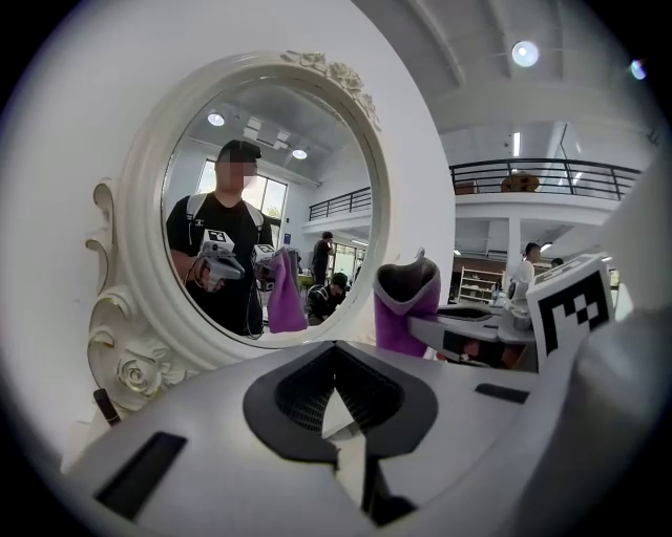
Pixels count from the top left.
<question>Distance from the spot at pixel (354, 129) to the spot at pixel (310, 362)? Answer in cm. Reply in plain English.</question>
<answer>The spot at pixel (310, 362) and the spot at pixel (354, 129) sit about 51.4 cm from each other.</answer>
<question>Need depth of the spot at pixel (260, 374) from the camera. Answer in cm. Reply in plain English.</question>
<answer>The range from the camera to the spot at pixel (260, 374) is 6.2 cm.</answer>
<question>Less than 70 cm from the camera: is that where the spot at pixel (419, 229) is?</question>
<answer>Yep</answer>
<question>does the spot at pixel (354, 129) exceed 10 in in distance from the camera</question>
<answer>Yep</answer>
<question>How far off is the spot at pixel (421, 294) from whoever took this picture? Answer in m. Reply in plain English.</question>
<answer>The distance from the camera to the spot at pixel (421, 294) is 0.146 m.</answer>
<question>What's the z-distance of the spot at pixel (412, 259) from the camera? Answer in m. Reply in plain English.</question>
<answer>The depth of the spot at pixel (412, 259) is 0.517 m.</answer>
